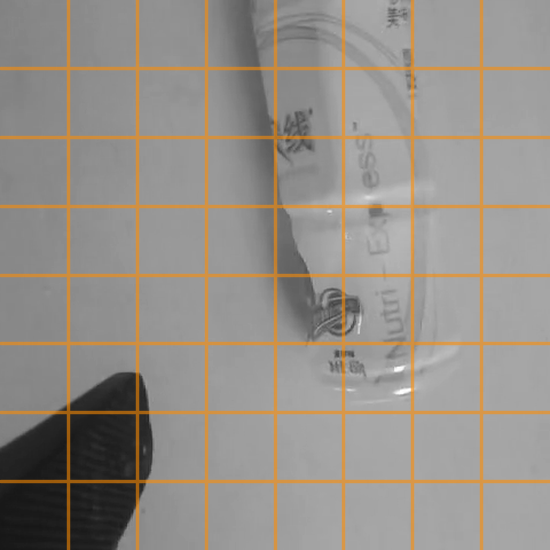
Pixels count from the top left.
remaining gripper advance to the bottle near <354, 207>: 9.8 cm
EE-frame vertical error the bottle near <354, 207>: up by 1.7 cm
